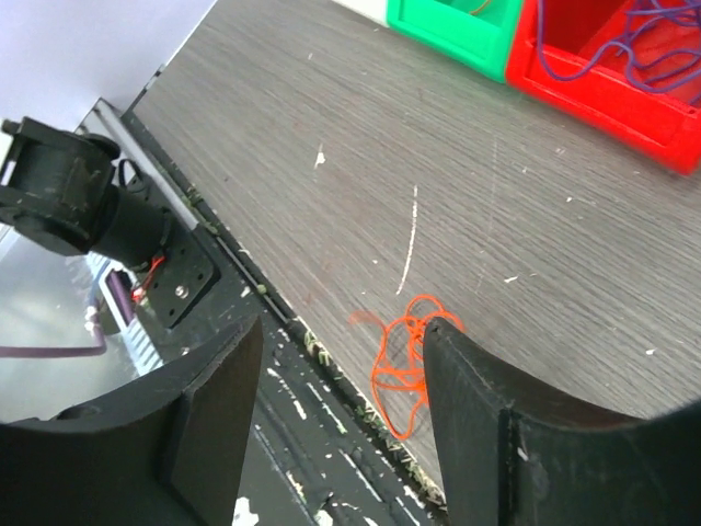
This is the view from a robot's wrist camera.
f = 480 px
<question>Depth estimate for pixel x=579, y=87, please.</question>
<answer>Maybe 254 millimeters.</answer>
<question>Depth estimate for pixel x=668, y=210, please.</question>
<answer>Maybe 248 millimeters.</answer>
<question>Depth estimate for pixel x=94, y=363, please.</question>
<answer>Maybe 449 millimeters.</answer>
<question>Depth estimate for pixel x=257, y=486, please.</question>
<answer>Maybe 312 millimeters.</answer>
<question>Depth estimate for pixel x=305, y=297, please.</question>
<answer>Maybe 351 millimeters.</answer>
